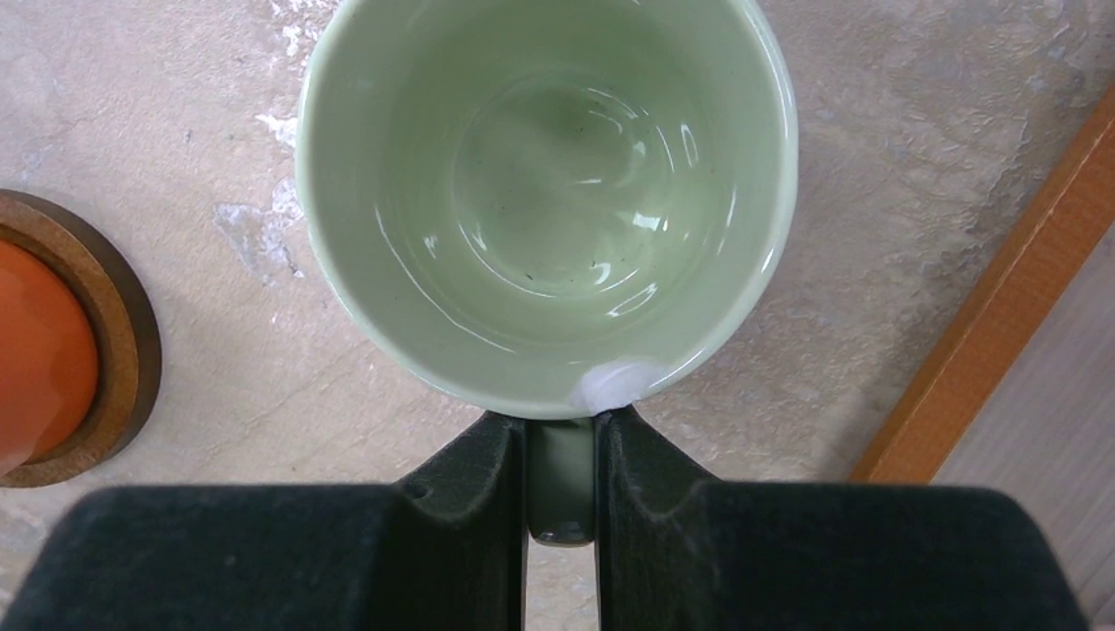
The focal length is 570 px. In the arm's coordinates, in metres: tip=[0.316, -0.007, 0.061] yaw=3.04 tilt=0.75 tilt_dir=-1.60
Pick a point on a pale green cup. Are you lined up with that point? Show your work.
Pale green cup: pixel (547, 157)
Spot straight below the gripper: (562, 383)
Error right in the image: about -0.007 m
Error up in the image: about 0.062 m
Image right, in the arm's axes = (cos(yaw), sin(yaw)) = (cos(3.04), sin(3.04)) = (-0.995, 0.101)
Image up, in the arm's axes = (-sin(yaw), cos(yaw)) = (-0.101, -0.995)
Move = error right * image right + error up * image up = -0.007 * (-0.995, 0.101) + 0.062 * (-0.101, -0.995) = (0.001, -0.062) m
Goal = tip + move = (0.316, -0.007) + (0.001, -0.062) = (0.317, -0.069) m
Distance to move = sqrt(0.001^2 + (-0.062)^2) = 0.062 m
Lined up (within 0.02 m)? 0.062 >= 0.02, so no
